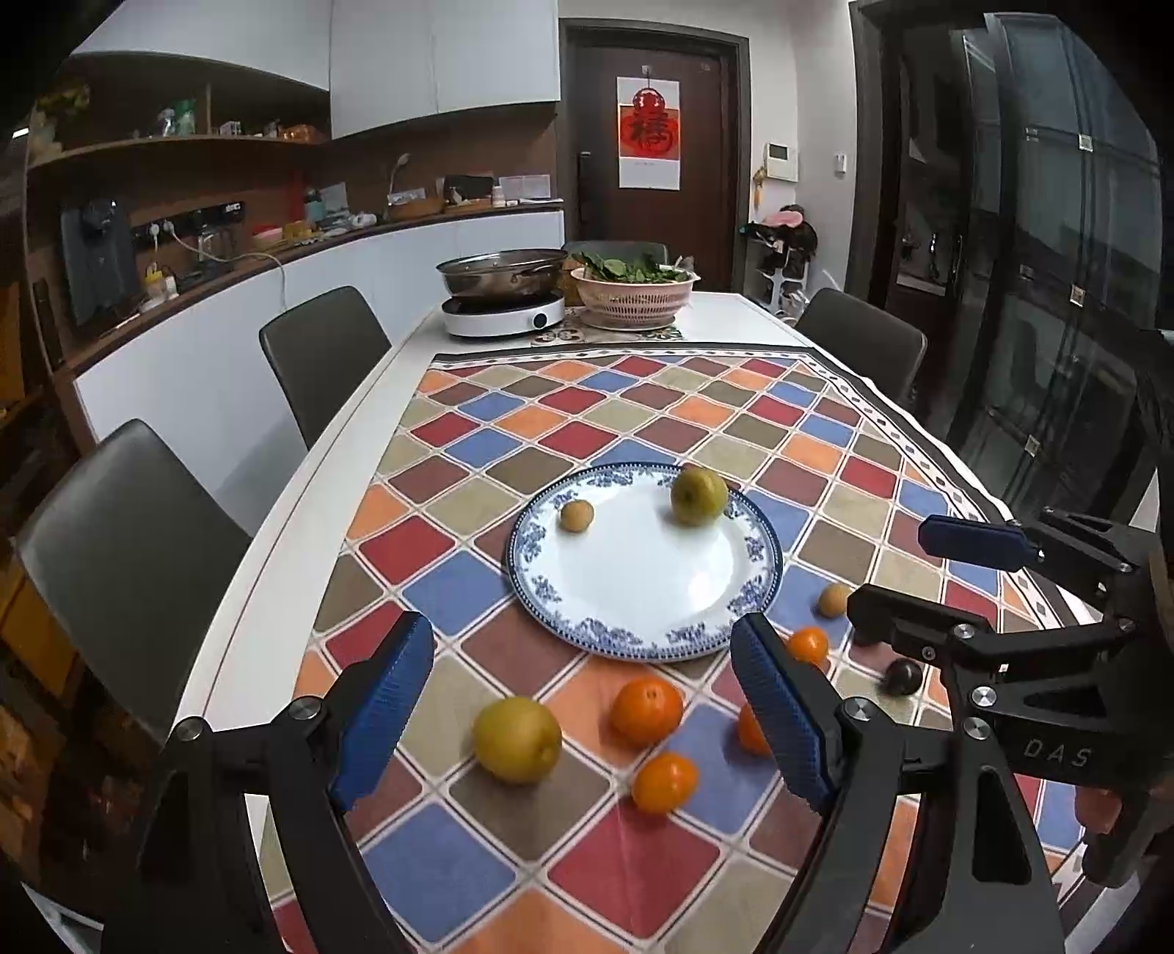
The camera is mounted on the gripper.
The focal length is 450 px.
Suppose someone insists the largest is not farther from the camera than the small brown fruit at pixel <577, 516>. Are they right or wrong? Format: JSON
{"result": "right"}
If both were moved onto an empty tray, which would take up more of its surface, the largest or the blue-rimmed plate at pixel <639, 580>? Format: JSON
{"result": "the blue-rimmed plate"}
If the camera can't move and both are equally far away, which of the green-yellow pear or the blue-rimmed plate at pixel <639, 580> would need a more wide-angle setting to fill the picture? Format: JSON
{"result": "the blue-rimmed plate"}
